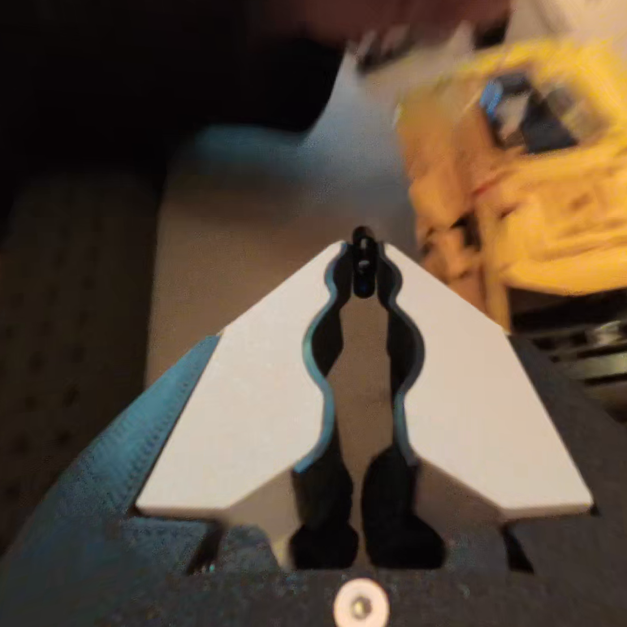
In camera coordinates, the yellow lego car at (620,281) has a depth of 0.144 m.
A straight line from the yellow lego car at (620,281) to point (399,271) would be 0.089 m long.
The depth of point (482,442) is 0.071 m.
